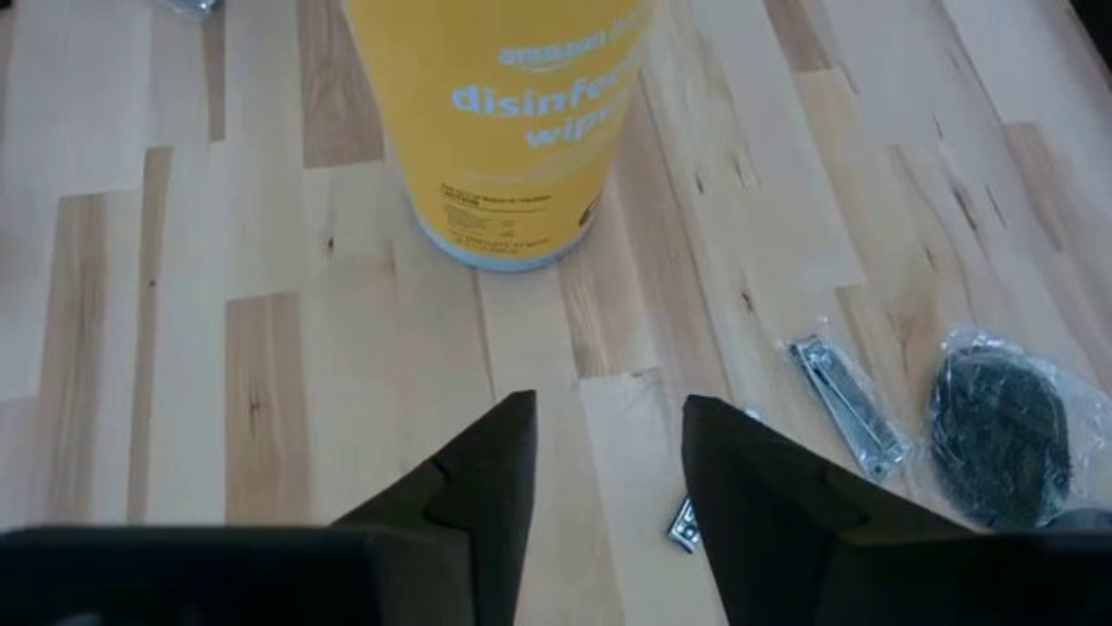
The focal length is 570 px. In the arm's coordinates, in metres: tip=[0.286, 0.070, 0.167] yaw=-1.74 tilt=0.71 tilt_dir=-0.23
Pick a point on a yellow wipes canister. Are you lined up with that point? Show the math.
Yellow wipes canister: at (504, 120)
Spot straight below the gripper: (557, 476)
Gap right in the picture ≈ -0.026 m
Gap up in the picture ≈ 0.103 m
Picture right, in the arm's axes = (cos(yaw), sin(yaw)) = (cos(-1.74), sin(-1.74)) = (-0.168, -0.986)
Picture up, in the arm's axes = (-sin(yaw), cos(yaw)) = (0.986, -0.168)
Move = gap right * picture right + gap up * picture up = -0.026 * (-0.168, -0.986) + 0.103 * (0.986, -0.168) = (0.106, 0.008) m
New position = tip + move = (0.286, 0.070) + (0.106, 0.008) = (0.392, 0.078) m
Distance to move = sqrt(0.106^2 + 0.008^2) = 0.106 m
Lined up (within 0.02 m)? 0.106 >= 0.02, so no
